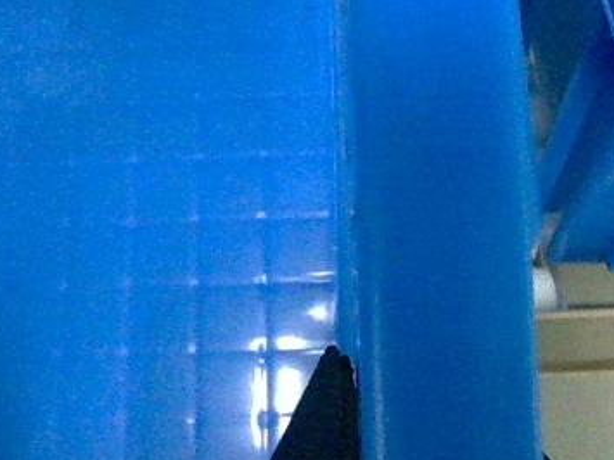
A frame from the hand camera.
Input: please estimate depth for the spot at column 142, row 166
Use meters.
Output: About 0.234 meters
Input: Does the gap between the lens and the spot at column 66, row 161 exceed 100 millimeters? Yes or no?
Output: Yes
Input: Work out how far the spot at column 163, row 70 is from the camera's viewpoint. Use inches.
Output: About 9.7 inches
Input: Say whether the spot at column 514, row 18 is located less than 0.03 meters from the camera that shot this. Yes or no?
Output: No
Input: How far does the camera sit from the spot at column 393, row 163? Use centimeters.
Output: About 6.5 centimeters
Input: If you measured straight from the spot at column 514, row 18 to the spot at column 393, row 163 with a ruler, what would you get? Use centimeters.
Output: About 1.9 centimeters
